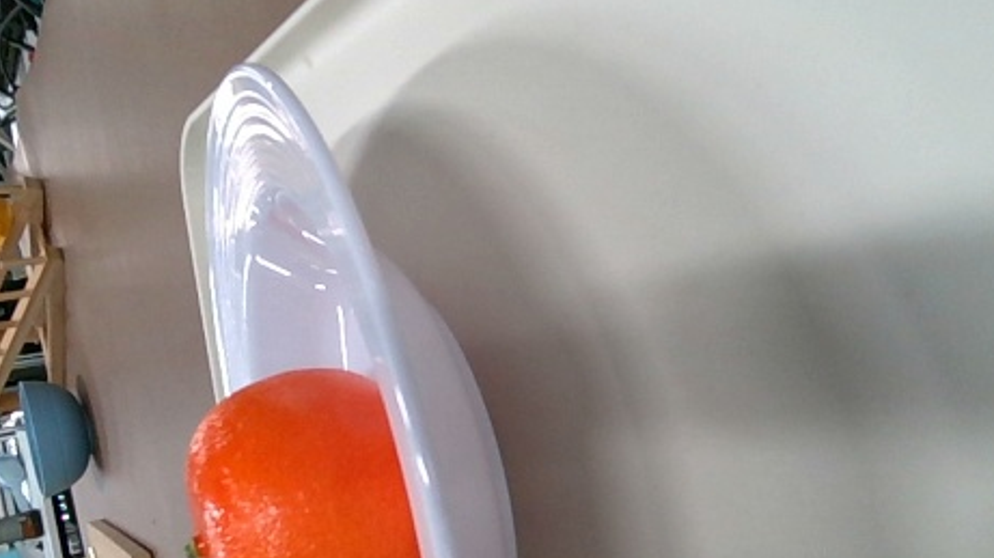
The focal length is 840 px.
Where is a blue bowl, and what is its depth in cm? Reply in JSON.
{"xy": [57, 421], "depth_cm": 89.5}
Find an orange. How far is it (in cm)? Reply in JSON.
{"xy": [305, 546], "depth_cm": 18.1}
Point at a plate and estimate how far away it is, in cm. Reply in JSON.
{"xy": [305, 294], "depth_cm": 25.7}
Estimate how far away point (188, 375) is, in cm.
50.3
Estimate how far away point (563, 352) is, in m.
0.187
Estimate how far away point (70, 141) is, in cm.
72.5
